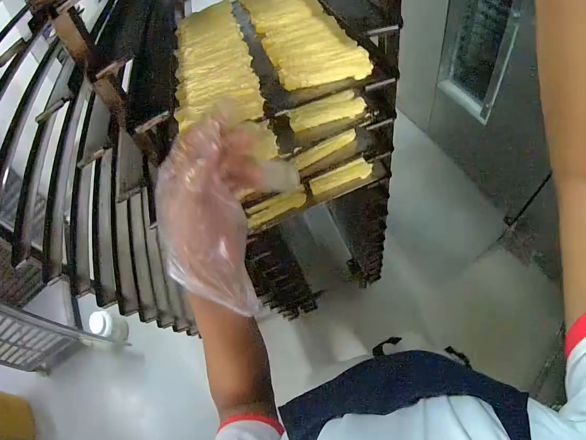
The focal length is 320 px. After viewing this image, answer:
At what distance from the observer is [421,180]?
1.741 metres

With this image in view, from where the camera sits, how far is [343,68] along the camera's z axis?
1.388ft

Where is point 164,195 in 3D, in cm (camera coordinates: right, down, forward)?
(-11.0, -1.9, 25.8)

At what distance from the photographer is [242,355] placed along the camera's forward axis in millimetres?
326

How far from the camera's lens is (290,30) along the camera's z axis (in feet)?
1.653

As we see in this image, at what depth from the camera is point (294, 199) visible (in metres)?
0.669

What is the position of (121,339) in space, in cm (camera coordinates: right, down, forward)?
(-94.4, 62.0, 145.6)

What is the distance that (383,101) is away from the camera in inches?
19.50

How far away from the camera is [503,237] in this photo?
1410 millimetres

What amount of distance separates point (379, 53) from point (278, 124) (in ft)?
0.658

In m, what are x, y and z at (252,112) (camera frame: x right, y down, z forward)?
(-0.061, -0.149, 0.436)

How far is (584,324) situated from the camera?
0.137 meters

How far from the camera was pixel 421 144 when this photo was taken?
1794 mm
